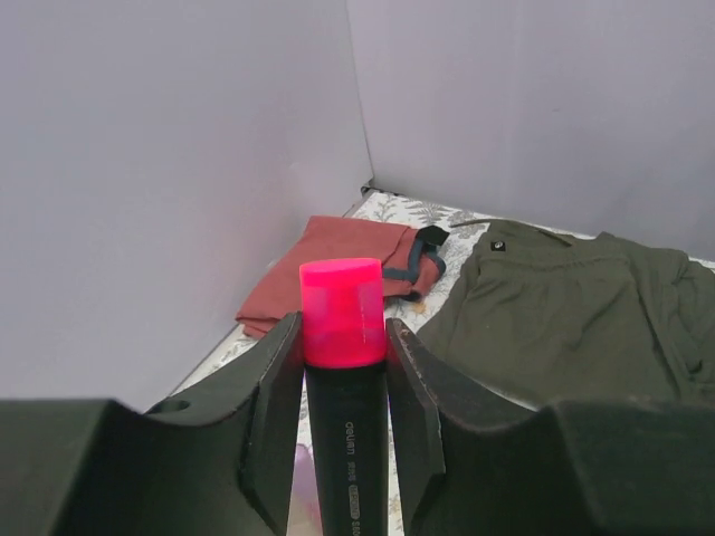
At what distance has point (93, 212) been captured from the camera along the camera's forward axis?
1.367 feet

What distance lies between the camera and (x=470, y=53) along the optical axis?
0.571m

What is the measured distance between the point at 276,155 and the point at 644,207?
19.41 inches

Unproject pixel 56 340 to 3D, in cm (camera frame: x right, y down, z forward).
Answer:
(-28.6, 6.6, 42.4)

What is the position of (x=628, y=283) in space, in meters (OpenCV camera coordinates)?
(0.313, 0.012, 0.486)

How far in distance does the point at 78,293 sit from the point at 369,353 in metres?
0.403

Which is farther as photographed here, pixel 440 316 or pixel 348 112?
pixel 348 112

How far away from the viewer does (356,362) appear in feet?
0.448

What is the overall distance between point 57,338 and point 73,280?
60mm

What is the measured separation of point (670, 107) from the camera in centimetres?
48.8

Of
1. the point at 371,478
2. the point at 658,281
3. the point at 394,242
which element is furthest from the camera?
the point at 394,242

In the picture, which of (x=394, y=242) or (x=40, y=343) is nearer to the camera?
(x=40, y=343)

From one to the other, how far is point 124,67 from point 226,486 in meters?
0.447

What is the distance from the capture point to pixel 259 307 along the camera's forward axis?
55.5 cm

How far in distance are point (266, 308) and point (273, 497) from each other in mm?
466

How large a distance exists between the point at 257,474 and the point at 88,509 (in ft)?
0.149

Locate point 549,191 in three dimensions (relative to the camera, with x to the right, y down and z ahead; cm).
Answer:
(28.9, -11.6, 62.9)

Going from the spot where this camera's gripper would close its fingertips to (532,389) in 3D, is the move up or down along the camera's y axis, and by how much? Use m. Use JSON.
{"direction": "down", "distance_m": 0.096}

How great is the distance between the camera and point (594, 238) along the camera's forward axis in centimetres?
58.6

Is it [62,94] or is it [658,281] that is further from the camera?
[658,281]

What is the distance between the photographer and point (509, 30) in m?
0.529

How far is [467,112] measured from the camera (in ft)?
2.050

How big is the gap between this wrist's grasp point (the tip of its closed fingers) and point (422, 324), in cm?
39.7

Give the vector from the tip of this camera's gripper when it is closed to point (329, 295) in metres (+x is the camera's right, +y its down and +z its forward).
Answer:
(-0.005, -0.011, -0.015)

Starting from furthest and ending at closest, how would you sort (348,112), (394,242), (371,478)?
(348,112), (394,242), (371,478)

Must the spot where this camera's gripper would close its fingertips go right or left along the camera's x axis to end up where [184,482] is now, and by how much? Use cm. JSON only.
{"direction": "left", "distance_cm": 1.8}

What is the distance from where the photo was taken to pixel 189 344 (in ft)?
1.843
